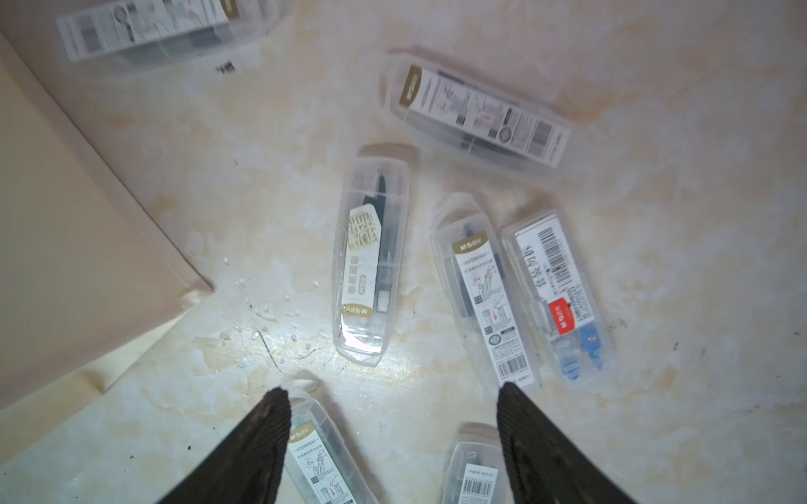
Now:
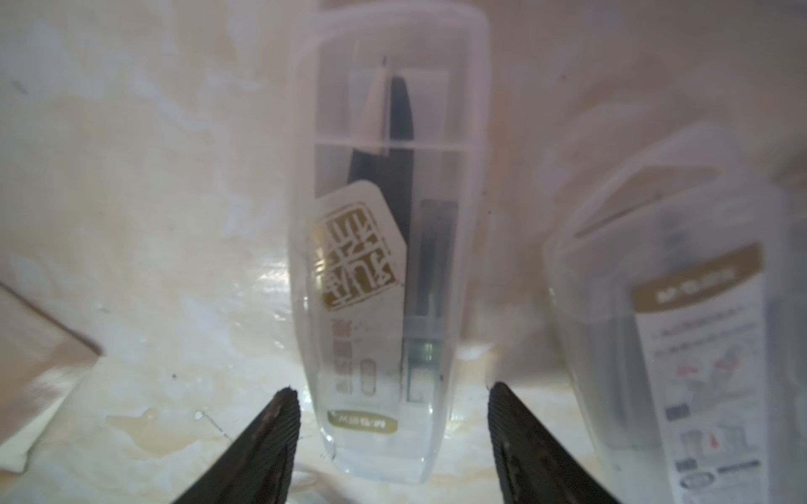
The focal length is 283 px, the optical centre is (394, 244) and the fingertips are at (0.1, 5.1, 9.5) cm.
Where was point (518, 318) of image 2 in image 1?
[425, 273]
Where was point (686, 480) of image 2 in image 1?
[491, 340]
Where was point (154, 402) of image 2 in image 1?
[230, 326]
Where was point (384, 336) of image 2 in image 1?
[371, 264]
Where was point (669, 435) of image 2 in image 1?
[478, 312]
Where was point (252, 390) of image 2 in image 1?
[294, 315]
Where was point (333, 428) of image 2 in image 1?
[342, 316]
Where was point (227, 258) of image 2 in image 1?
[301, 239]
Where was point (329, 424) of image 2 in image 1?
[342, 312]
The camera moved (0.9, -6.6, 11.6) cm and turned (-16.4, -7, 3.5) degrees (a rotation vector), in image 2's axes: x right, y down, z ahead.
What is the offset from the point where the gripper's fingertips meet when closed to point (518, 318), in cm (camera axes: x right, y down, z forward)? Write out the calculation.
Match in image 1: (425, 273)
Lens distortion: small
Without the rotation = (425, 273) rotated by (16.4, 7, -3.5) degrees = (461, 188)
Parallax in y = 188 − 318 = -130 px
Pixels from centre = 188 − 244 = -56 px
Depth = (focal length × move down − pixels from centre × move ahead) / parallax = (283 × (-6.6) − (-56) × 11.6) / (-130) = (-1867.8 − (-649.6)) / (-130) = -1218.2 / (-130) = 9.4 cm
Right of the camera ≈ 4.1 cm
Down from the camera ≈ 2.3 cm
Offset = (right, down, depth) − fingertips = (4.1, 2.3, 9.4) − (0.1, 5.1, 9.5) = (4.0, -2.8, -0.1) cm
If I closed now, would that point be between the fingertips? no
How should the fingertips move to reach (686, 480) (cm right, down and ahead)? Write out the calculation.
Match in image 1: (491, 340)
Lens distortion: small
Without the rotation = (491, 340) rotated by (16.4, 7, -3.5) degrees = (529, 251)
Parallax in y = 251 − 480 = -229 px
Pixels from centre = 251 − 244 = 7 px
Depth = (focal length × move down − pixels from centre × move ahead) / parallax = (283 × (-6.6) − 7 × 11.6) / (-229) = (-1867.8 − 81.2) / (-229) = -1949 / (-229) = 8.5 cm
Right of the camera ≈ 8.8 cm
Down from the camera ≈ 6.6 cm
Offset = (right, down, depth) − fingertips = (8.8, 6.6, 8.5) − (0.1, 5.1, 9.5) = (8.7, 1.5, -1.0) cm
If I closed now, would that point be between the fingertips? no
